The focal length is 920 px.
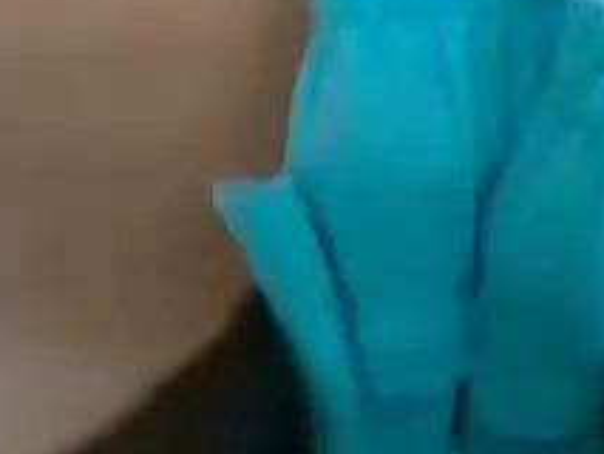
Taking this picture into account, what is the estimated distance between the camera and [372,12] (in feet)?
0.28

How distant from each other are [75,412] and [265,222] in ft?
0.13

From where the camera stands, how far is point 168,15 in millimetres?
92

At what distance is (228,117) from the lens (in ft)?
0.32

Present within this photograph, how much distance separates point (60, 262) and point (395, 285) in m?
0.04

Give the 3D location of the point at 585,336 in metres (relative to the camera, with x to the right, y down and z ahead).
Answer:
(0.027, 0.010, 0.084)

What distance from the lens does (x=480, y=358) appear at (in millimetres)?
88

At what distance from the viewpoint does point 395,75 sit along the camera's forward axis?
87 millimetres

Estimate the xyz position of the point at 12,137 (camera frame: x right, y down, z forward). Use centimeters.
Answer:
(-2.8, -0.9, 9.2)

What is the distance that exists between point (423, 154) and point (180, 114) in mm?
27

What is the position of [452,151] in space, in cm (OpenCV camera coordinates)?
(1.4, -0.7, 8.6)

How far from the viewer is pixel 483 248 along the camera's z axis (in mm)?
87

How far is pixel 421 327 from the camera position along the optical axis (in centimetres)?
8.6

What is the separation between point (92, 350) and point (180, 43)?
0.04 m

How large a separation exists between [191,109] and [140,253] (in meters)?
0.02

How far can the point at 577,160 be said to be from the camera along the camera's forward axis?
84 mm

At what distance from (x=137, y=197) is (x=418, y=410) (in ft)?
0.12

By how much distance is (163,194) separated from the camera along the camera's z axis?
0.328ft
